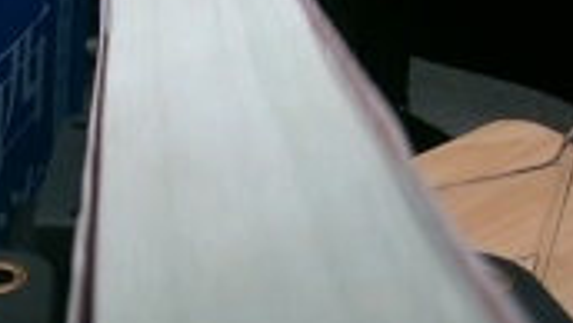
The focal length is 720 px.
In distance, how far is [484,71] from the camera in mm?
1499

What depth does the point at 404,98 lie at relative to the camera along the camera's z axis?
1.522m

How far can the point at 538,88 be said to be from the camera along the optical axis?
1.439m

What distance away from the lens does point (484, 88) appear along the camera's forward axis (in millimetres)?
1572

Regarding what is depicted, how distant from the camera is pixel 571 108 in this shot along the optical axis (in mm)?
1435

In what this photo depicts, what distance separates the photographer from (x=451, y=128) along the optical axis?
1466 millimetres

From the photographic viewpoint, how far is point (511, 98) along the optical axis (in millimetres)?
1538

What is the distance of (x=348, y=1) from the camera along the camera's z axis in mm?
1401
